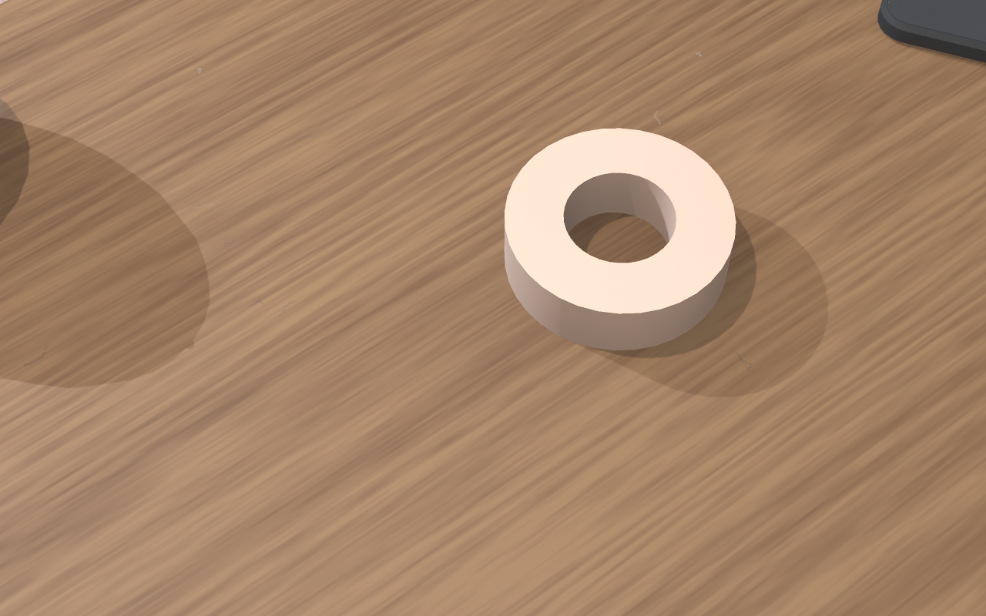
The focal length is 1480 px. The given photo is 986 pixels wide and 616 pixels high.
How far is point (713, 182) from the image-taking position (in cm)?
42.8

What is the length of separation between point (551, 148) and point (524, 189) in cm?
1.7

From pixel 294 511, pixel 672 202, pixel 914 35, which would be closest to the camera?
pixel 294 511

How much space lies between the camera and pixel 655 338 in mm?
416

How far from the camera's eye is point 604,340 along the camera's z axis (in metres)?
0.416

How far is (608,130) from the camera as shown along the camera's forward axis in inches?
17.27

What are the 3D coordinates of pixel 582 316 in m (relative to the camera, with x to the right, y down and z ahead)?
(0.025, 0.002, 0.408)

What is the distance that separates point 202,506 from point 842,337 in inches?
7.23

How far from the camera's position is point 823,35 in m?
0.485

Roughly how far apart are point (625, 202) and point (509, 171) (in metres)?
0.038

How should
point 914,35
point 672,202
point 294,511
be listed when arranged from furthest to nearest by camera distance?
1. point 914,35
2. point 672,202
3. point 294,511

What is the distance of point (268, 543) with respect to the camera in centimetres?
38.7

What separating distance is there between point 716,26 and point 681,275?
11.6cm

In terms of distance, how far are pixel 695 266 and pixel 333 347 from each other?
0.342 feet

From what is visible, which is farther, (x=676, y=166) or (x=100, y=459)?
(x=676, y=166)

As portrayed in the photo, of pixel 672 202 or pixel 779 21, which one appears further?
pixel 779 21

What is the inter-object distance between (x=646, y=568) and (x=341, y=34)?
0.208 m

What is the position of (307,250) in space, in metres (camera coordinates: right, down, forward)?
(-0.055, -0.017, 0.439)

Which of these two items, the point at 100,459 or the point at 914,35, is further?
the point at 914,35

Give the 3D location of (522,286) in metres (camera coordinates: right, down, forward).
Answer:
(0.008, -0.006, 0.419)

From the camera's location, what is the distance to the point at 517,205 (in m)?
0.424

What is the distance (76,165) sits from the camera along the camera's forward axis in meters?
0.457

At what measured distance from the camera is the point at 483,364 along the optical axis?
0.417 meters
